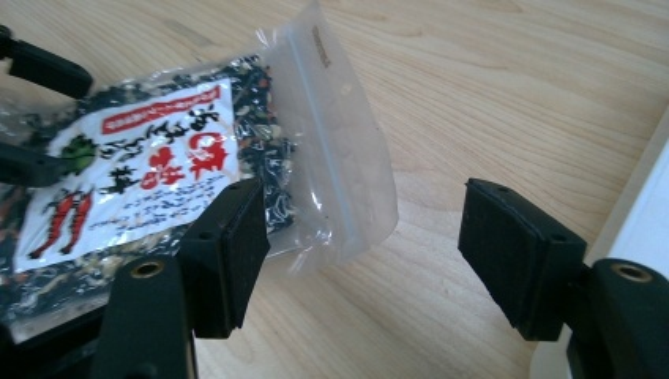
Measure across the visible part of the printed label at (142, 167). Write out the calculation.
Real span: about 11.4 cm
Edge pixels: (31, 201), (234, 140)
Span in the image = sqrt((234 - 31)^2 + (201 - 140)^2) = 212 px
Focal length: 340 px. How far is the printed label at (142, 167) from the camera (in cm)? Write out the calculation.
Depth = focal length * real span / span in the image = 340 * 11.4 / 212 = 18.3 cm
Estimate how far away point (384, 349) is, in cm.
14.7
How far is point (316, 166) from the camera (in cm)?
19.8
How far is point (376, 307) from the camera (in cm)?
15.6
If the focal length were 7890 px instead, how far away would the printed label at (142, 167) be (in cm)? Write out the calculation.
Depth = focal length * real span / span in the image = 7890 * 11.4 / 212 = 424.3 cm
